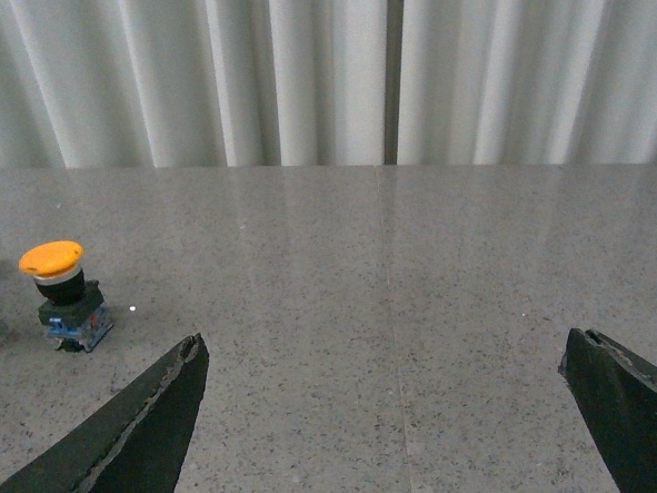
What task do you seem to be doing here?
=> Possibly reaching for or pressing the round-topped object
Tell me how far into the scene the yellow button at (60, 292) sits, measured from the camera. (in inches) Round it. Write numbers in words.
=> Twelve inches
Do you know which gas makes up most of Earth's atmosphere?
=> Nitrogen
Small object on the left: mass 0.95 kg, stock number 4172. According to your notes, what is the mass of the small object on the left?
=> Its mass is 0.95 kg.
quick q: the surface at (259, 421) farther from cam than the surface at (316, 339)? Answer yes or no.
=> No
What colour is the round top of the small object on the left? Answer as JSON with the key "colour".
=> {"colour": "orange"}
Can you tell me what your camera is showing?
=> A speckled grey surface in front of a pale ridged backdrop, with a small orange-topped object on the left and two dark gripper fingers at the lower edges.
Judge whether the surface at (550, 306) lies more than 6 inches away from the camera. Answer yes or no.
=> Yes
